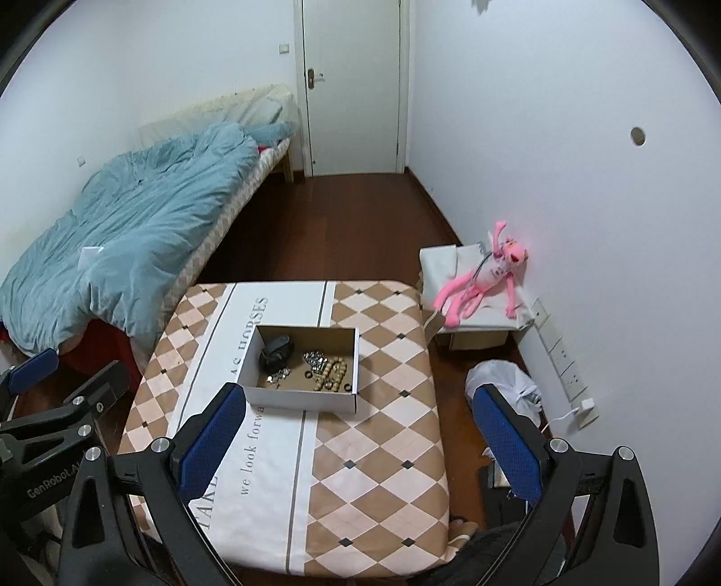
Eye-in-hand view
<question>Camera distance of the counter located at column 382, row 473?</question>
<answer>0.342 metres.</answer>
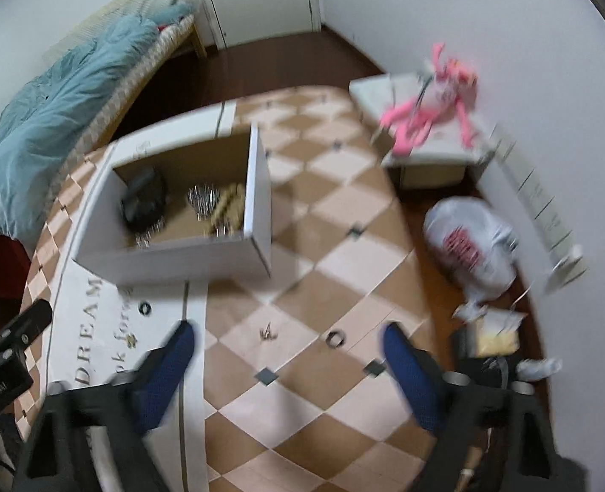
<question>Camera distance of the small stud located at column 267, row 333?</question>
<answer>0.199 metres.</answer>
